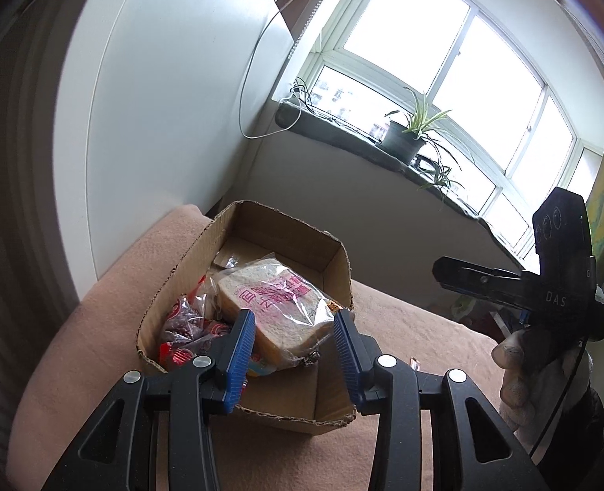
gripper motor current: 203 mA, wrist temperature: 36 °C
Report the depth value at the bread at (272, 302). A rough figure will do. Maybe 21 cm.
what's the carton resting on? a pinkish, soft-looking cloth
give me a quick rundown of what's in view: An open cardboard box holding a bag of sliced bread and some red-wrapped packets sits on a pinkish cloth, with black and blue gripper jaws in front of it. A gloved hand holding another black gripper device is at the right. Behind are a white panel and a windowsill with a potted plant.
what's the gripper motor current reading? 203 mA
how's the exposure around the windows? The windows are blown out to near white by the daylight.
